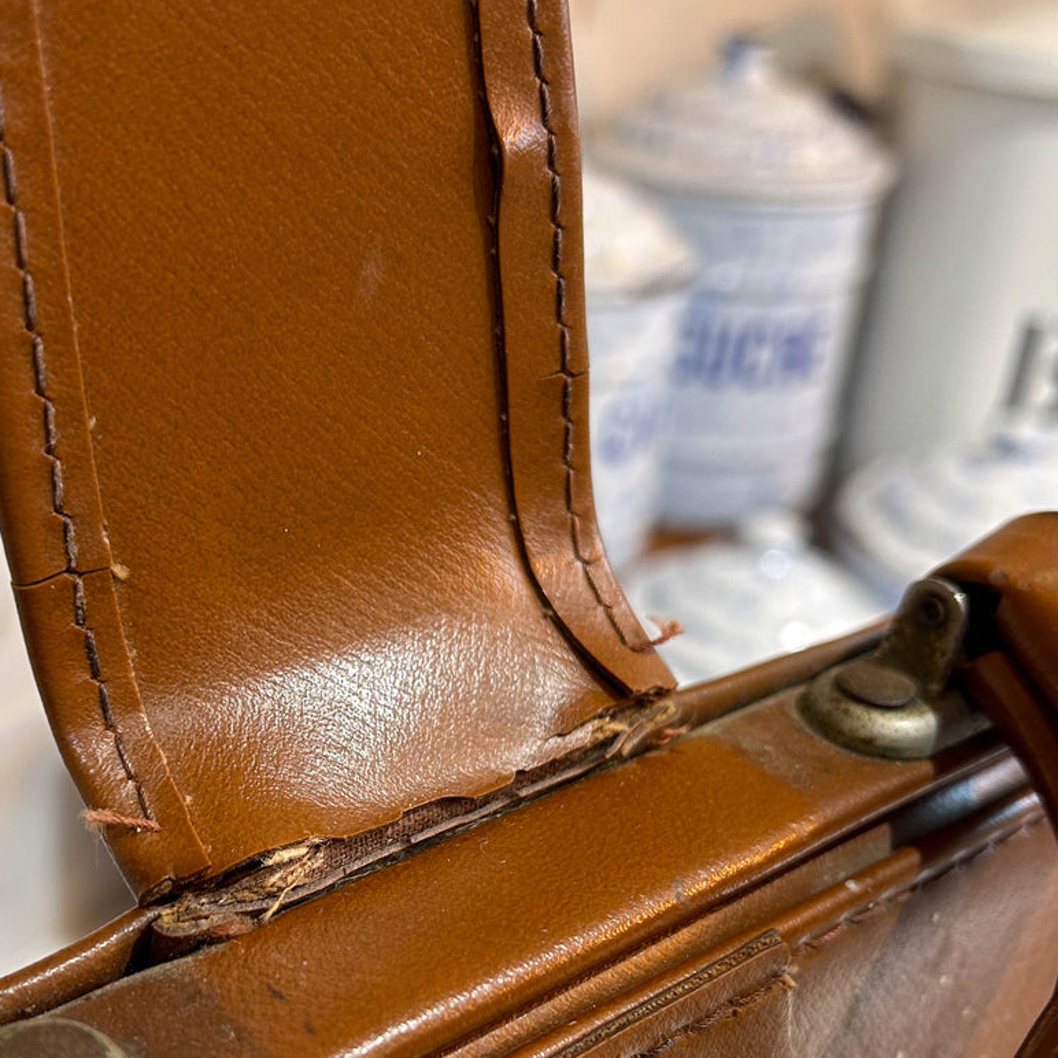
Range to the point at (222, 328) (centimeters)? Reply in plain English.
Around 28.2 centimetres.
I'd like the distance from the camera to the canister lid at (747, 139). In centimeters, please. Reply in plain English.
About 65.1 centimetres.
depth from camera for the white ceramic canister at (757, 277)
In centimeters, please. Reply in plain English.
Approximately 66.7 centimetres.
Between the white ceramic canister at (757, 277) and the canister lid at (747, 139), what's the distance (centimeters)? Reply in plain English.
Close to 4.5 centimetres.
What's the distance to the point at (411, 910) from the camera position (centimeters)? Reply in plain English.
The camera is 29.1 centimetres from the point at (411, 910).
